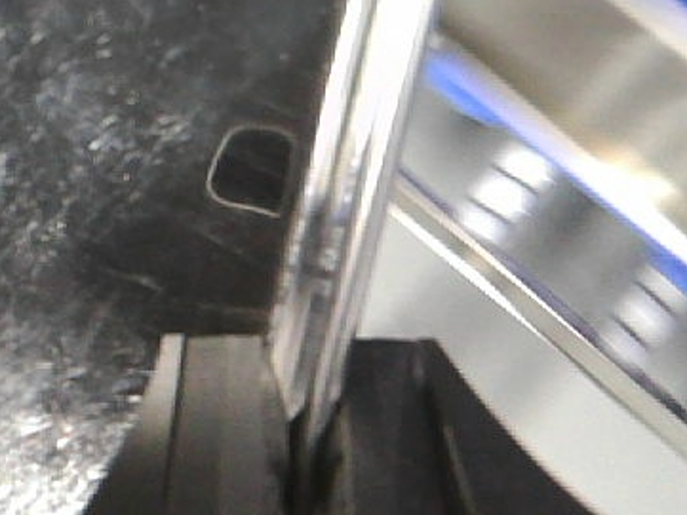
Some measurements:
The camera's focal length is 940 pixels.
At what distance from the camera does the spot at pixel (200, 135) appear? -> I'd estimate 130 mm.
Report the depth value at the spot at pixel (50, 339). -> Maybe 138 mm.
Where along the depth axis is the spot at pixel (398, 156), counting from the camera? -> Somewhere near 144 mm.
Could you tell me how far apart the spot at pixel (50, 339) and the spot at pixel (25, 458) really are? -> It's about 18 mm.
